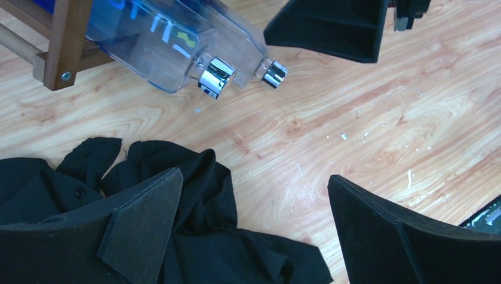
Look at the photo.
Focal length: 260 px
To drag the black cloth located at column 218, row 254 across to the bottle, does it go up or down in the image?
Up
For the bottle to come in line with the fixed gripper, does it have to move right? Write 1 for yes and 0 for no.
1
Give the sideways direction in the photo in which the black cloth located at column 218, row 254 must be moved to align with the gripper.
Right
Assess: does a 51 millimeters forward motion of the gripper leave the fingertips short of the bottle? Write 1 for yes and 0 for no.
1
